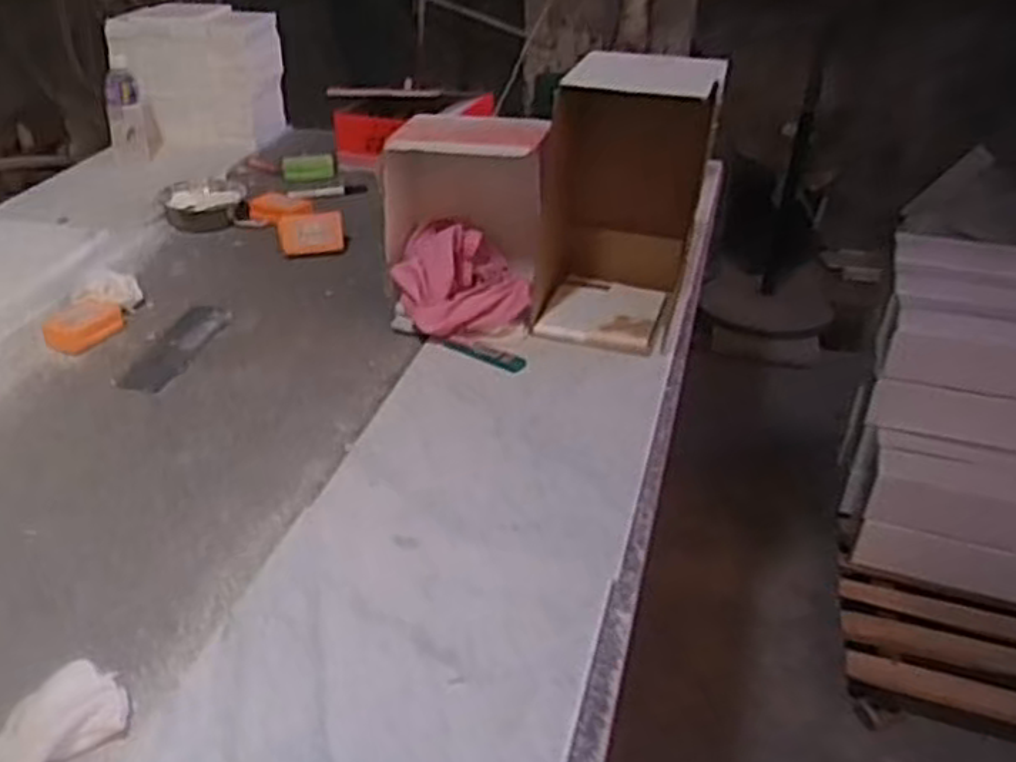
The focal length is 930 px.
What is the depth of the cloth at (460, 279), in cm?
120.7
